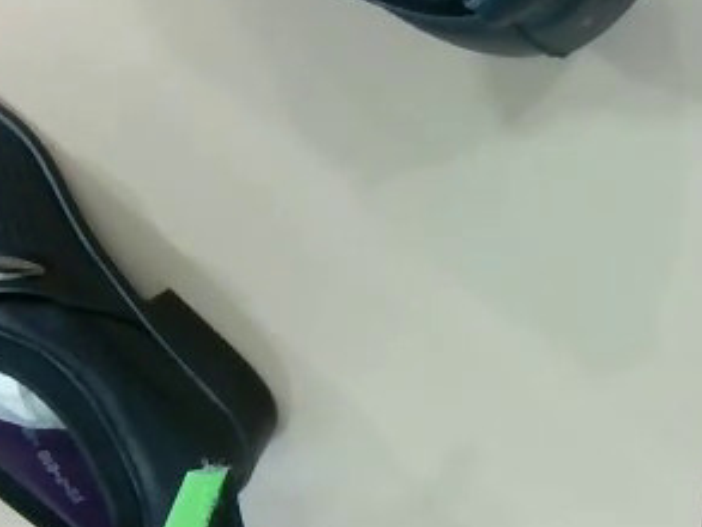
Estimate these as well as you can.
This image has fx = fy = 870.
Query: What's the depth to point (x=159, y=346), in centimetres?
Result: It's roughly 32.0 centimetres from the lens.
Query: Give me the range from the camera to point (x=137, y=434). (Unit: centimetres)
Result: About 29.2 centimetres from the camera.
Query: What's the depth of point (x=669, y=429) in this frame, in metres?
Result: Depth: 0.293 metres.
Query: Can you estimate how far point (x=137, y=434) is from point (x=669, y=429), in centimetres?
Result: Close to 18.7 centimetres.
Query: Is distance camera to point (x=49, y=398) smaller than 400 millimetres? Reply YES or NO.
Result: YES
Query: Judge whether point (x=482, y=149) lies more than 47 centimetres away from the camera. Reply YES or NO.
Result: NO
